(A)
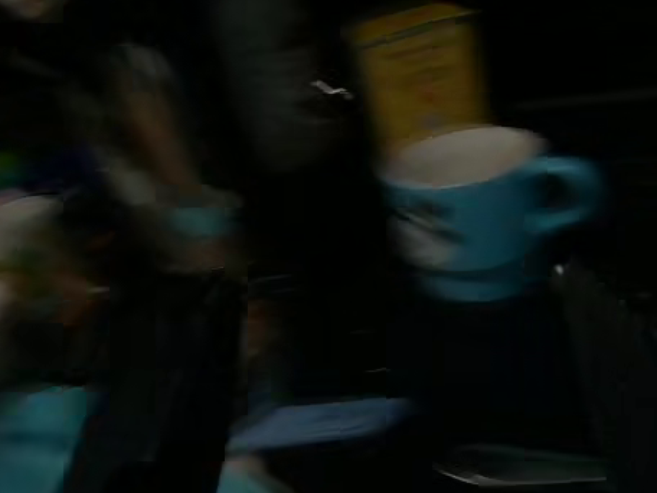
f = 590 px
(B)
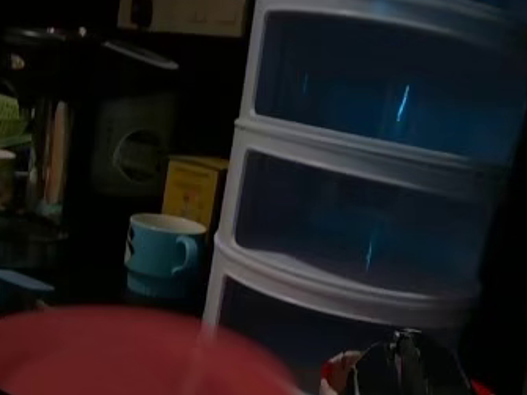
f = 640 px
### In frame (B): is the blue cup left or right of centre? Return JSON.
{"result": "left"}

